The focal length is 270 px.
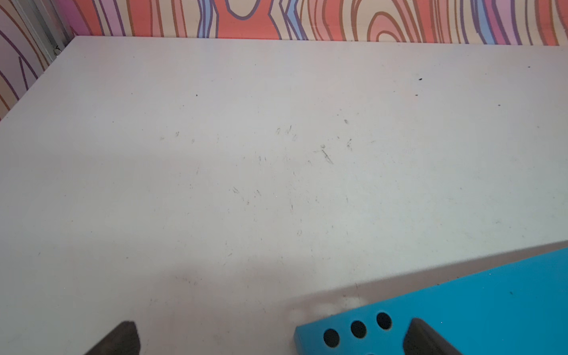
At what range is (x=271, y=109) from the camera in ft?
0.91

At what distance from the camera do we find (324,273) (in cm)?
17.3

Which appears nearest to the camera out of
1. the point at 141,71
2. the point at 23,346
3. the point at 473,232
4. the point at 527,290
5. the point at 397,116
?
the point at 23,346

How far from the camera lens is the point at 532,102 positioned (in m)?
0.32

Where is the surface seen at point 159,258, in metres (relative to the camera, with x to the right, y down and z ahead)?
(-0.082, 0.050, 0.169)

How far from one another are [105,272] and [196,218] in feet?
0.21

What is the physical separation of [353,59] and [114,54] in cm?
30.0

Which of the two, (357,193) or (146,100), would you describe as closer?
(357,193)

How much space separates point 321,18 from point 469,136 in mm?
249

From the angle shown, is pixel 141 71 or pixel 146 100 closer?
pixel 146 100

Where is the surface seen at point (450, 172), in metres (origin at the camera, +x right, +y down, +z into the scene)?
(0.141, -0.004, 0.238)

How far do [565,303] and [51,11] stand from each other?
1.882 ft

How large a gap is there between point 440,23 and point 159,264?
0.48m

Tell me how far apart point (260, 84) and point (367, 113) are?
0.392 ft

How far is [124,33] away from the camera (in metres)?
0.39

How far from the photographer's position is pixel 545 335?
14.6 centimetres

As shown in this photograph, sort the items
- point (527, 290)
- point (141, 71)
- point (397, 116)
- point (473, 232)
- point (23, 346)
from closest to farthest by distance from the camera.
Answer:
point (23, 346), point (527, 290), point (473, 232), point (397, 116), point (141, 71)

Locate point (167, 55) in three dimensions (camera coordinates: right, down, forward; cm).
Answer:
(-14.7, -14.2, 32.9)

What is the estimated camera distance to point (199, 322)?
5.83 inches

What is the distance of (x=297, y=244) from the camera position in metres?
0.18

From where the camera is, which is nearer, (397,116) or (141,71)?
(397,116)

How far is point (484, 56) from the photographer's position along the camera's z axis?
377 millimetres

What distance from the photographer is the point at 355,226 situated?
0.644ft
